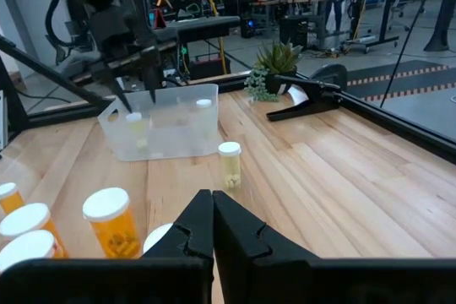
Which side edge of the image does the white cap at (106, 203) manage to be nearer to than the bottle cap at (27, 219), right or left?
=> right
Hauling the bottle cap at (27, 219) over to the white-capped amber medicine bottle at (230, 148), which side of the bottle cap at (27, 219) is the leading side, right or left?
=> right
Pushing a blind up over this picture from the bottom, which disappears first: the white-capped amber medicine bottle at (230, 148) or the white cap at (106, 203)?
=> the white cap
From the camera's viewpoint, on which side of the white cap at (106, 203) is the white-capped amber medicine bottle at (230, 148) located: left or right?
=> right
